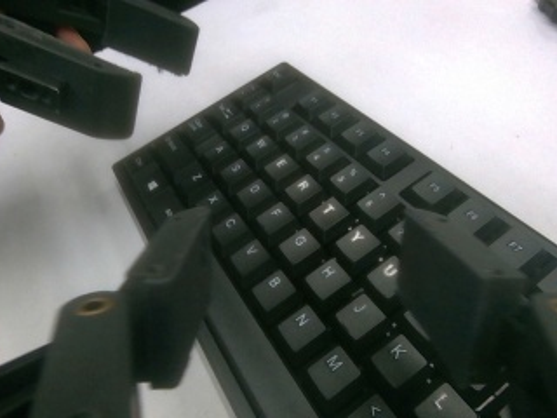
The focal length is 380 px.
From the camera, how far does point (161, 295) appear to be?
64 millimetres

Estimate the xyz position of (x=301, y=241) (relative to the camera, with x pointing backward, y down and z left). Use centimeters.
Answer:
(-15.8, 1.3, -1.0)

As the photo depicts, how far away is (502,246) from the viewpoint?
139 mm

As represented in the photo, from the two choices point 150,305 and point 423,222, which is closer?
point 150,305

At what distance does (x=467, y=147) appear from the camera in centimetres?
20.0

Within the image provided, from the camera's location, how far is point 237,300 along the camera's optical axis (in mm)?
151

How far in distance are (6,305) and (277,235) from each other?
150 millimetres

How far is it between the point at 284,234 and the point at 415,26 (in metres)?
0.205

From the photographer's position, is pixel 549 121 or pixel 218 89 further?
pixel 218 89

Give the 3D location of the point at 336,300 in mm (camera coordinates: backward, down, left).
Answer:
(-142, 34, -22)

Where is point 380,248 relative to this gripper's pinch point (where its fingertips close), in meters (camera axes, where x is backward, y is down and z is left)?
(-0.037, 0.009, -0.033)

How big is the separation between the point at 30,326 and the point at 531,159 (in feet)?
0.854

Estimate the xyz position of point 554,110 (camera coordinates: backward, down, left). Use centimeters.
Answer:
(-20.3, -5.2, -14.7)

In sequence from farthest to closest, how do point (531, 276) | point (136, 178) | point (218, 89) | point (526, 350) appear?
1. point (218, 89)
2. point (136, 178)
3. point (531, 276)
4. point (526, 350)

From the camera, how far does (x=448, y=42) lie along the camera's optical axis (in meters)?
0.257

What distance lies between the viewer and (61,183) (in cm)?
24.4

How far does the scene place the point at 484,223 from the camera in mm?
146

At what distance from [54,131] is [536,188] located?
31.1cm

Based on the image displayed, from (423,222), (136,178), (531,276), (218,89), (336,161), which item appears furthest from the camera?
(218,89)

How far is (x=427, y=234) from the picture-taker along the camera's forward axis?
8.6cm

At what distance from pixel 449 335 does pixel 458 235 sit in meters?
0.021

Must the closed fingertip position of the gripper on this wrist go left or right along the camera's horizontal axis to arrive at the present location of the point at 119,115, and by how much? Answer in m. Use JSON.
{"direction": "left", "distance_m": 0.055}

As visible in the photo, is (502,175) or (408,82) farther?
(408,82)

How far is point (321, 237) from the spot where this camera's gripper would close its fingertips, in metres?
0.050

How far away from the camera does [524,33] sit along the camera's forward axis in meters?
0.247

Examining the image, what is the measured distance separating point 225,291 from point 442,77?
188mm

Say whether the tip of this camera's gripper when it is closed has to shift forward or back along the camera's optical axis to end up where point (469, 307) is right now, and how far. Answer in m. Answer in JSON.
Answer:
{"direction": "back", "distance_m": 0.040}
